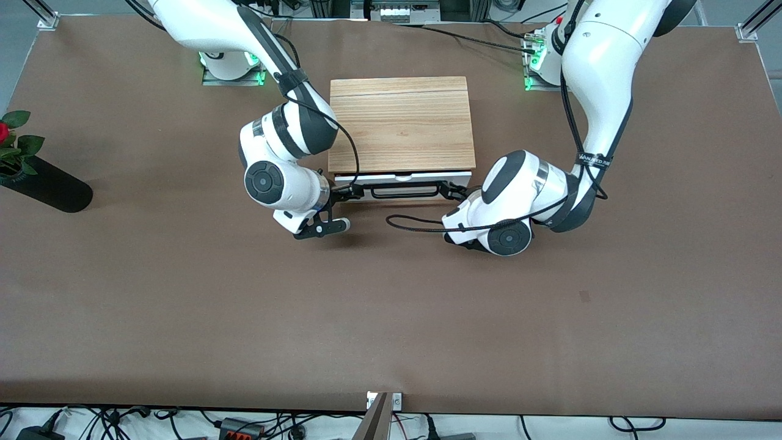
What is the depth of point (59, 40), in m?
1.327
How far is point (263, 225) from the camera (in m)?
1.116
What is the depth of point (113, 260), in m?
1.083
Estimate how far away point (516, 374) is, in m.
0.988
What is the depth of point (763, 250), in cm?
108.9
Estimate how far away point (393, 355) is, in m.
1.004
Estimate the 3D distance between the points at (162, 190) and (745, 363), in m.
1.614
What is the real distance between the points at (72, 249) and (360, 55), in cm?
101.0
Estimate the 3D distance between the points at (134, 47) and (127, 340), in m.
0.936
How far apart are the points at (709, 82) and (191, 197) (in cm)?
164.2
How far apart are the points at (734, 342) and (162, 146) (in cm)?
165.6
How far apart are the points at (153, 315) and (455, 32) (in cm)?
123.6
